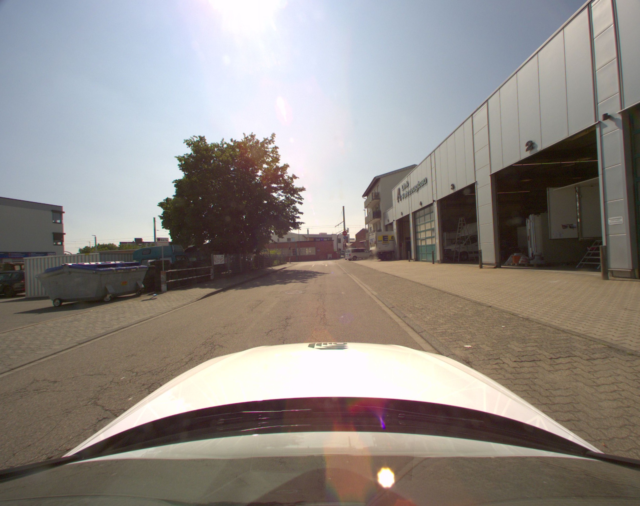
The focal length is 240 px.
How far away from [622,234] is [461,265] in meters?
8.05

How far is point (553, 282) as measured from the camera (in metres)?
7.23

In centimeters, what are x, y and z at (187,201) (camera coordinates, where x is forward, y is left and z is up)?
(1846, 1058, 376)

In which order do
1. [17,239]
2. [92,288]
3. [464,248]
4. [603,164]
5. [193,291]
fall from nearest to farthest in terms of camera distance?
[603,164], [92,288], [193,291], [464,248], [17,239]

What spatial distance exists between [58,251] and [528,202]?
222 ft

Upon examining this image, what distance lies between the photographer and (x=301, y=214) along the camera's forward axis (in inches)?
961

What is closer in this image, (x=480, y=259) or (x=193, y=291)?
(x=193, y=291)

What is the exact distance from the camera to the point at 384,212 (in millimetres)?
34469

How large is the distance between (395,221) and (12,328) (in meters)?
28.6

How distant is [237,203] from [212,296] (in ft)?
34.6

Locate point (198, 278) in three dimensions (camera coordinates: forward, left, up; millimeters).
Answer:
(13719, 7209, -1509)

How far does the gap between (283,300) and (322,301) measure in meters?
1.37

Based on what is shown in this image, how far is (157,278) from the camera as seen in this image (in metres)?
10.6

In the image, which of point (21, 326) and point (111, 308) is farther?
point (111, 308)

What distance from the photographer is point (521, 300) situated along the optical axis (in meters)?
5.70

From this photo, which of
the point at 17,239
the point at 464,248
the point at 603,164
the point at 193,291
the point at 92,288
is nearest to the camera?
the point at 603,164

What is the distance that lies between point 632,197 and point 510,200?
27180 millimetres

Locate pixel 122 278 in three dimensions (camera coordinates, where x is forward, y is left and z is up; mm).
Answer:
(9137, 7725, -1011)

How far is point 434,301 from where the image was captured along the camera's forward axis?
21.0 ft

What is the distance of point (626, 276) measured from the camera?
22.8 feet

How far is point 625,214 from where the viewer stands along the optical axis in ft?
22.4

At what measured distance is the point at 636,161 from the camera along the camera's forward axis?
6.72 metres

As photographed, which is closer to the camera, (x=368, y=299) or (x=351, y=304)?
(x=351, y=304)
